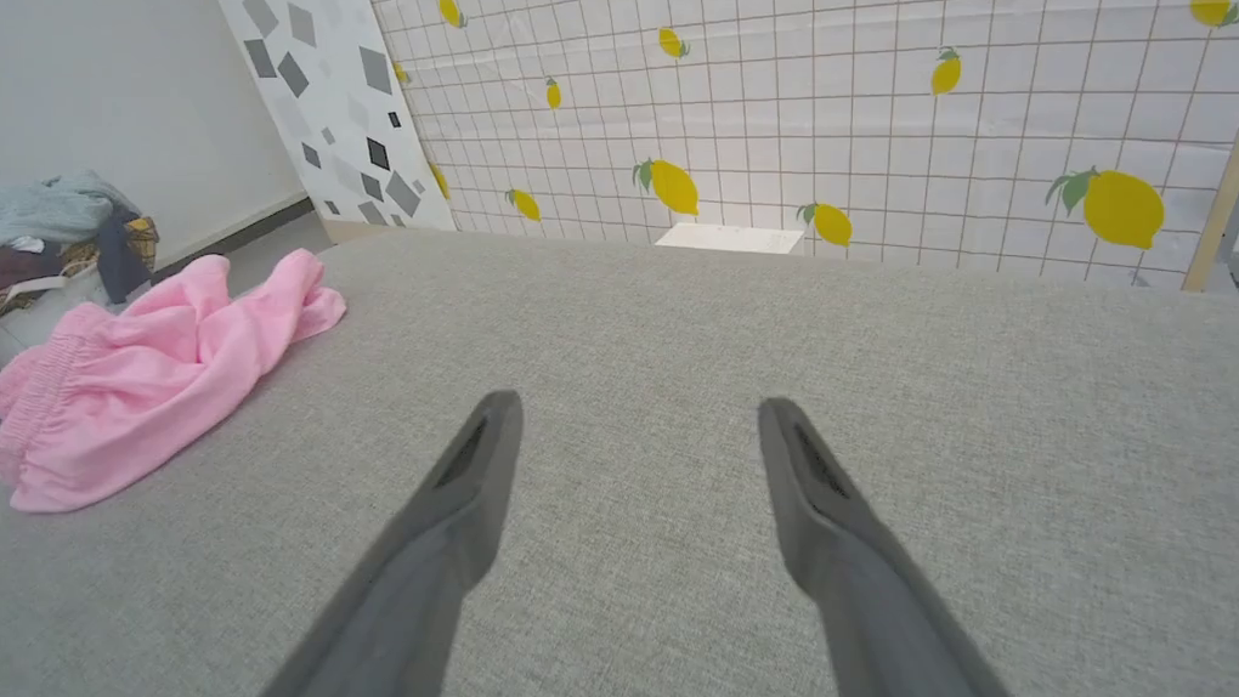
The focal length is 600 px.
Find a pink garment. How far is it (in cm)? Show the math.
Pixel: (107, 397)
Endpoints: (116, 316), (202, 432)
Apparent span = √((202 - 116)² + (432 - 316)²) = 144 px
True span ≈ 7.9 cm
Distance from the camera = focal length · true span / apparent span = 600 · 7.9 / 144 = 32.9 cm
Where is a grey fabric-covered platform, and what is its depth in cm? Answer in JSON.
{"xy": [1116, 446], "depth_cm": 21.3}
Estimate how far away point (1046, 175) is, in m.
0.686
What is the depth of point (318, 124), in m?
1.367
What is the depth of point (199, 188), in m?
1.739
